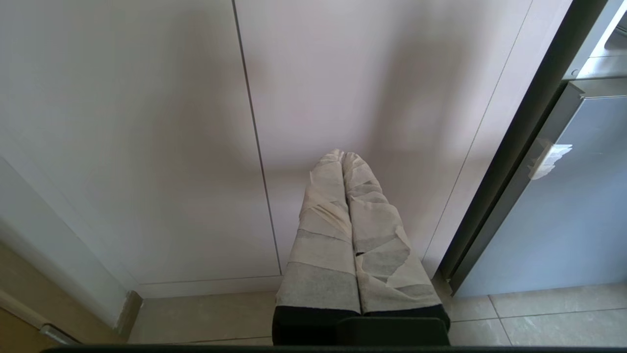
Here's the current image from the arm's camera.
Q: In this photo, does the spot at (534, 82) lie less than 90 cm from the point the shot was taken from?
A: yes
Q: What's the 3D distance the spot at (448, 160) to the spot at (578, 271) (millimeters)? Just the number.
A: 671
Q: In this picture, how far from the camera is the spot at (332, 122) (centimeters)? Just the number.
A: 62.7
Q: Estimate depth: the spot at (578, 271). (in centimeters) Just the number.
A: 98.1
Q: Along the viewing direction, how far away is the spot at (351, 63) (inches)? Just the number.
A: 21.5
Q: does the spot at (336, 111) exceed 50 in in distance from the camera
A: no
